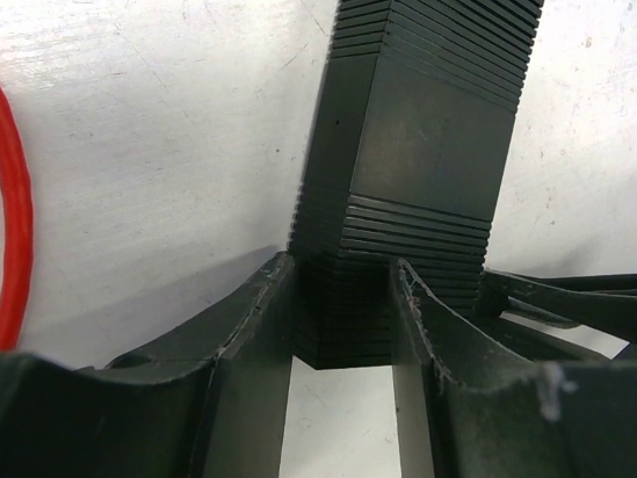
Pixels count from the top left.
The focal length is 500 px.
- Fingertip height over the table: 0.02 meters
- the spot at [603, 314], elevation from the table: 0.06 meters
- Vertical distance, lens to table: 0.14 meters
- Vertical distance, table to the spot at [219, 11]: 0.00 meters
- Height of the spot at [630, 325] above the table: 0.07 meters
